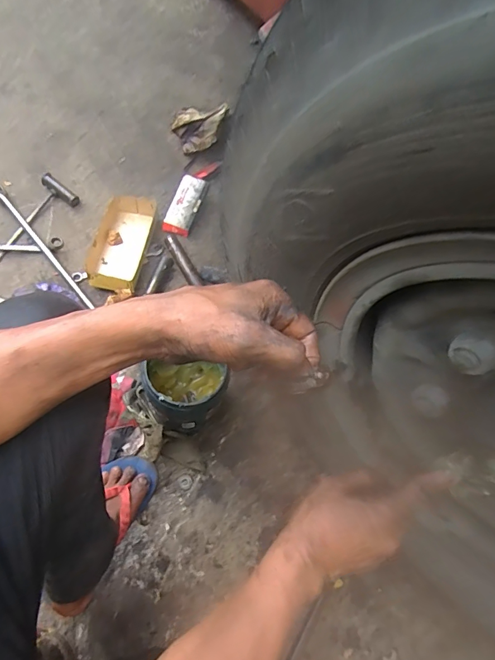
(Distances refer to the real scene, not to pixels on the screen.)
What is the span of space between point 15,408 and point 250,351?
17.6 cm

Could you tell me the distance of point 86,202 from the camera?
0.909 meters

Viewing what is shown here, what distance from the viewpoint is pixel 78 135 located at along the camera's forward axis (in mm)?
977

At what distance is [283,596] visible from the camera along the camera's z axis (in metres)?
0.339

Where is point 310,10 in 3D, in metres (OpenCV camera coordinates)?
(0.030, -0.178, 0.279)

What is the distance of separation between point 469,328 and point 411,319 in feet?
0.144

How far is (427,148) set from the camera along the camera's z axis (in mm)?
238

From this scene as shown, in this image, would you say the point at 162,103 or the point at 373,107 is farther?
the point at 162,103

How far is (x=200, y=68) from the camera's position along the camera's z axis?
113.6 cm

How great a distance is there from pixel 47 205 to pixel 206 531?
2.418 feet

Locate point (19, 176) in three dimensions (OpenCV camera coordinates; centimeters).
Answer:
(-50.1, -32.5, 89.4)

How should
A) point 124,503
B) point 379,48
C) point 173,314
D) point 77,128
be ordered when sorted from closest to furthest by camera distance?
point 379,48
point 173,314
point 124,503
point 77,128

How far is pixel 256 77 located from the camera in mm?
343

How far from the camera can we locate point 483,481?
0.439 meters

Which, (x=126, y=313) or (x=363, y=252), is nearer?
(x=126, y=313)

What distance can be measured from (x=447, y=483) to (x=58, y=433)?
0.346 meters

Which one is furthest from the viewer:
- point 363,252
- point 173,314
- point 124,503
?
point 124,503

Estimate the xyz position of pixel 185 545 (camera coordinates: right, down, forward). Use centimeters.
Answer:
(-10.7, 36.5, 65.1)

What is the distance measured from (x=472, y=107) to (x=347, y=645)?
0.722 metres

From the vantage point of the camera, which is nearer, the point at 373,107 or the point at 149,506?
the point at 373,107

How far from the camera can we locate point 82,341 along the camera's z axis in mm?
281

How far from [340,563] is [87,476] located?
0.273 m

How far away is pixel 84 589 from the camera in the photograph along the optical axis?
1.679 ft
